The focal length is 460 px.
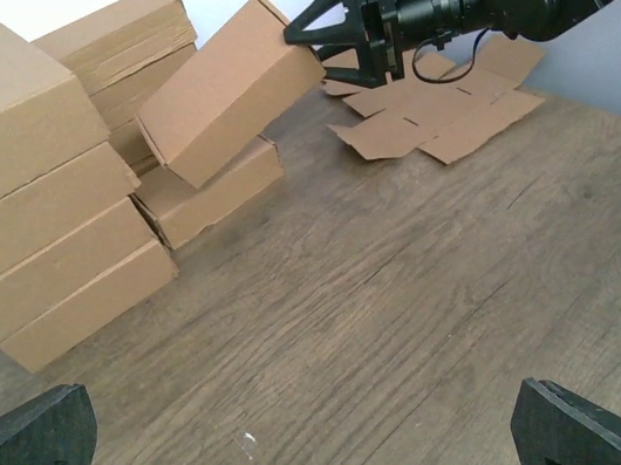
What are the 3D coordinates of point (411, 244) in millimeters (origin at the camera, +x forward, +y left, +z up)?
(514, -113, -13)

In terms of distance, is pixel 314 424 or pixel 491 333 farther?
pixel 491 333

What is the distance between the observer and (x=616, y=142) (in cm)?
57.7

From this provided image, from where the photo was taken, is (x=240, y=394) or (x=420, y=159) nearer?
(x=240, y=394)

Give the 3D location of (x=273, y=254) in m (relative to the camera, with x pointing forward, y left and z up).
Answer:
(0.533, 0.043, -0.026)

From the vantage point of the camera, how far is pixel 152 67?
57.5 cm

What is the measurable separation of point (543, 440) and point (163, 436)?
1.287 ft

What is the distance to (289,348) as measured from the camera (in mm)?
447

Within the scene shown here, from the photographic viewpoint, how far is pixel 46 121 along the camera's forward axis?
0.360 m

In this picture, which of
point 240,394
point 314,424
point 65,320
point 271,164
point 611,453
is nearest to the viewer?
point 611,453

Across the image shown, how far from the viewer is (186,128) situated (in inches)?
17.43

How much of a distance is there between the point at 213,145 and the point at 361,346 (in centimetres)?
24.2

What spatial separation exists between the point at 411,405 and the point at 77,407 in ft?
1.152

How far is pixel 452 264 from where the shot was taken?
0.487 m

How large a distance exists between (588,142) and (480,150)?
0.431 feet

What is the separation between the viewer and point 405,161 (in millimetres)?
611

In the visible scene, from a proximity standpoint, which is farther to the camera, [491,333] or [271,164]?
[271,164]

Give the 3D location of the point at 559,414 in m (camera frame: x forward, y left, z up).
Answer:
(0.078, -0.043, -0.031)

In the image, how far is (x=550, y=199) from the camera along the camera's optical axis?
0.528 m

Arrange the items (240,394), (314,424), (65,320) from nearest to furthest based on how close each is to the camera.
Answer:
(314,424)
(240,394)
(65,320)

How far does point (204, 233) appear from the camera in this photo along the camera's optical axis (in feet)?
1.880

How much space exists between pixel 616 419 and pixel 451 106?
658mm

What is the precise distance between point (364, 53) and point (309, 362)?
30.6 cm
